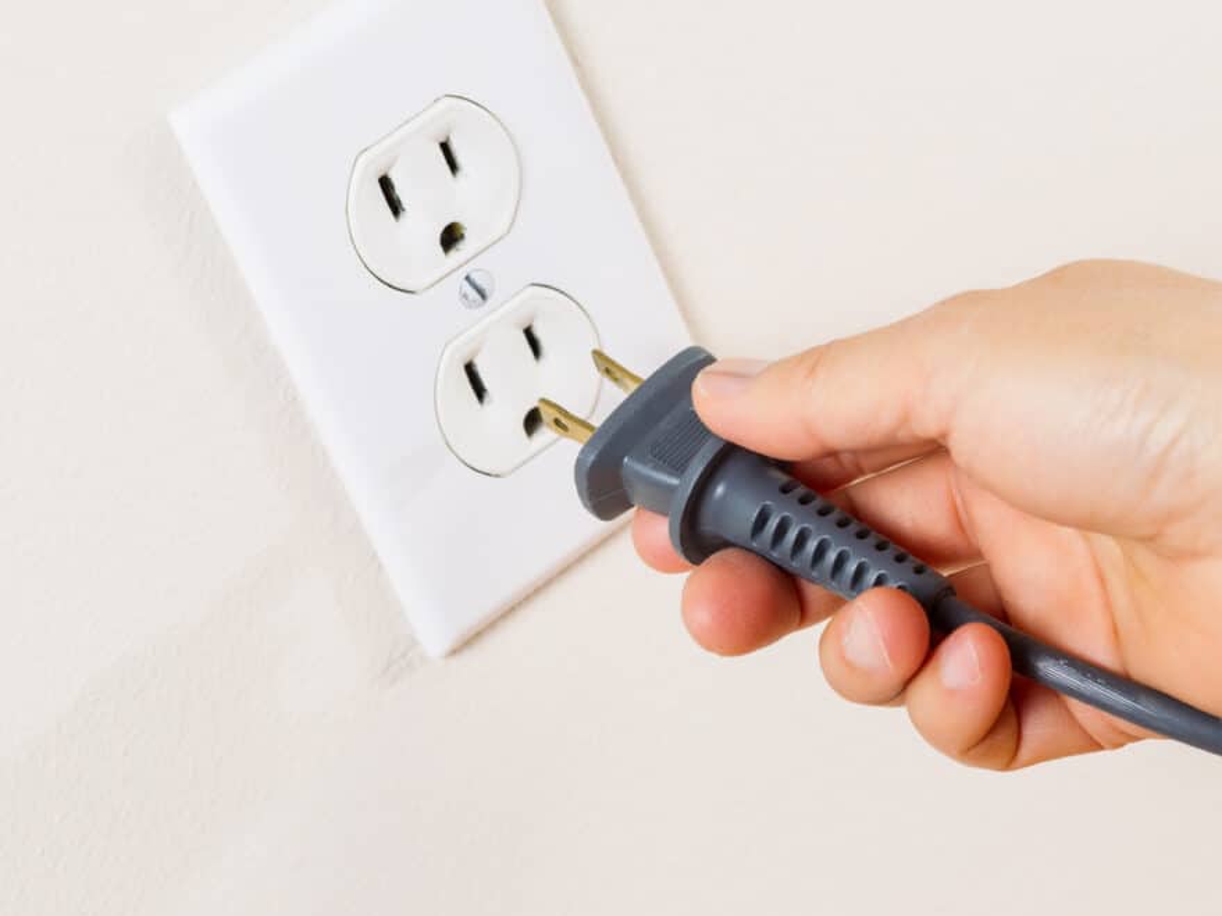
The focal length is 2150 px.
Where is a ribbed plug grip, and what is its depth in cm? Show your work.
Position in the image: (807, 533)
Edge pixels: (709, 487), (940, 595)
Span in pixels = √((940 - 709)² + (595 - 487)²) = 255 px
Physical span ≈ 4.3 cm
Depth = focal length · physical span / span in pixels = 2150 · 4.3 / 255 = 36.3 cm
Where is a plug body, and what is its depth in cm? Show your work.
Position in the image: (731, 494)
Edge pixels: (601, 426), (937, 602)
Span in pixels = √((937 - 601)² + (602 - 426)²) = 379 px
Physical span ≈ 6.4 cm
Depth = focal length · physical span / span in pixels = 2150 · 6.4 / 379 = 36.3 cm
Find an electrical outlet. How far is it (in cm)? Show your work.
Position in the image: (433, 193)
Edge pixels: (371, 273), (494, 117)
Span in pixels = √((494 - 371)² + (273 - 117)²) = 199 px
Physical span ≈ 3.3 cm
Depth = focal length · physical span / span in pixels = 2150 · 3.3 / 199 = 35.7 cm
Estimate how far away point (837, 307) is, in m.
0.407
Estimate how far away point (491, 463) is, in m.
0.371
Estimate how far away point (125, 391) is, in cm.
33.0
